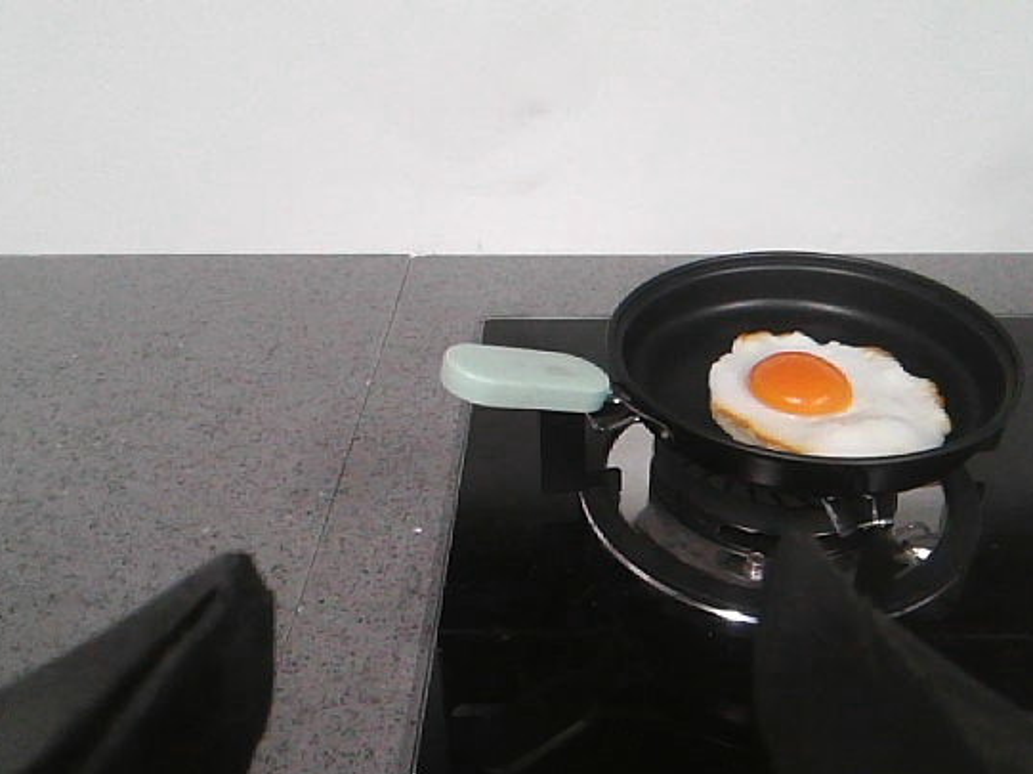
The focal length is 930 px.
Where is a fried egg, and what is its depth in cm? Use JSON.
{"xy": [793, 392], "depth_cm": 37.6}
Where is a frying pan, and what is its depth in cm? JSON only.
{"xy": [674, 325], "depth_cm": 44.0}
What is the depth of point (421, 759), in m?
0.33
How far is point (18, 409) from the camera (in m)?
0.52
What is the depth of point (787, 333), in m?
0.45
